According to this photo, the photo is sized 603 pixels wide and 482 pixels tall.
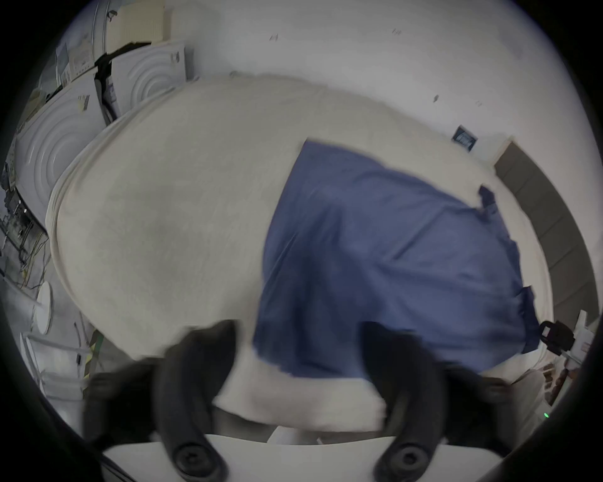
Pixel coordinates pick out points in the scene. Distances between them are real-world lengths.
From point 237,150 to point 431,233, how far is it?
0.323 metres

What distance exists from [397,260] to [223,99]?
584 mm

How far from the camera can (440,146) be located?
1.601ft

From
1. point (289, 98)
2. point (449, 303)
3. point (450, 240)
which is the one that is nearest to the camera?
point (449, 303)

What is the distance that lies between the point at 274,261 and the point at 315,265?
0.041 metres

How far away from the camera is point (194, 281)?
14.1 cm

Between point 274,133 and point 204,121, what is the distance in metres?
0.176

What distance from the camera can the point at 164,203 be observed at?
17.6cm

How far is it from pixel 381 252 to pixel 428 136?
681 mm

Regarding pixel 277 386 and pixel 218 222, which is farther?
pixel 218 222

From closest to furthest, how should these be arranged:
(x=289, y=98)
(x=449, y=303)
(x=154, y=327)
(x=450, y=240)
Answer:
(x=154, y=327), (x=449, y=303), (x=450, y=240), (x=289, y=98)

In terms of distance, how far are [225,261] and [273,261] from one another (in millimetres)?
45

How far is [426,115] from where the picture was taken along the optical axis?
704 mm

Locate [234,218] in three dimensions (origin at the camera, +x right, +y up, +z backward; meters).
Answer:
(-0.072, 0.025, -0.180)

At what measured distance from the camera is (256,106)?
35.0 cm

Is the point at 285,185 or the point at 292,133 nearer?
the point at 285,185

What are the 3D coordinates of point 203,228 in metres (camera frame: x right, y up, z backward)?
(-0.103, 0.014, -0.168)

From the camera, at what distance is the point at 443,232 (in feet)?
0.757

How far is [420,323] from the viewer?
0.505 ft

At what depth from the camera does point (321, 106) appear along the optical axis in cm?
40.0

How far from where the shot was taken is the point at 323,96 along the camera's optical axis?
488 millimetres

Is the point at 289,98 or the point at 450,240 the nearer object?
the point at 450,240

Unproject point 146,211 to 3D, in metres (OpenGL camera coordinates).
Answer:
(-0.193, 0.037, -0.166)
